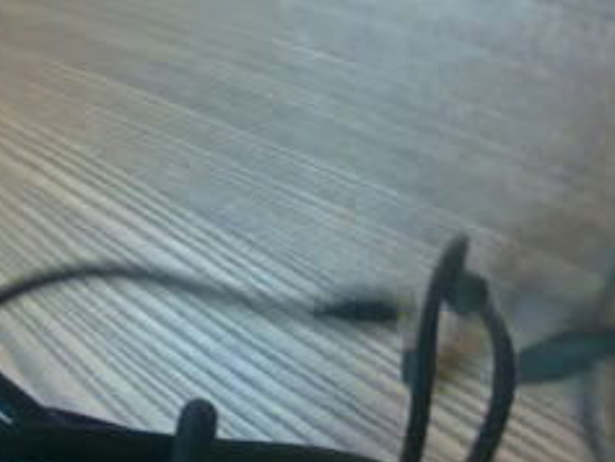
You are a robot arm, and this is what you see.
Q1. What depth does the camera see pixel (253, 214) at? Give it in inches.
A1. roughly 12.1 inches

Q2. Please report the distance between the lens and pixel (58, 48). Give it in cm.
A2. roughly 34.9 centimetres

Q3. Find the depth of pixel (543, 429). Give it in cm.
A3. roughly 25.9 centimetres

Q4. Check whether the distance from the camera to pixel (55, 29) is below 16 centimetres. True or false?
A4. false

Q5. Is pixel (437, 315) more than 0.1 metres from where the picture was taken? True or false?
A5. true

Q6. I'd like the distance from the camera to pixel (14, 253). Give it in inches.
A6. roughly 15.8 inches

